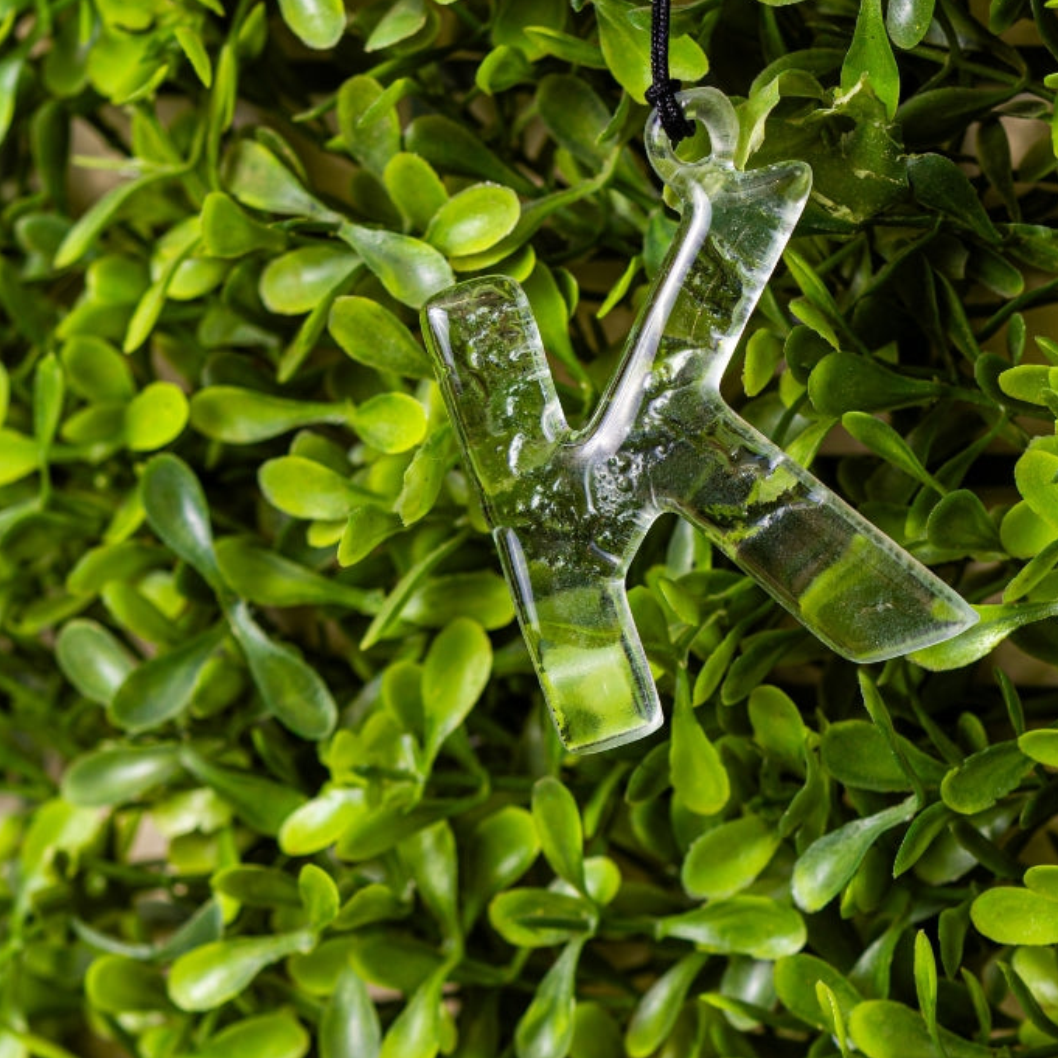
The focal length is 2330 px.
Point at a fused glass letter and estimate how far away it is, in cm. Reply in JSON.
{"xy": [664, 457], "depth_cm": 20.5}
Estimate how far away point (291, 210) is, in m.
0.243
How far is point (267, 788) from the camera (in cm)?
25.4
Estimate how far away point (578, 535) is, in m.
0.206
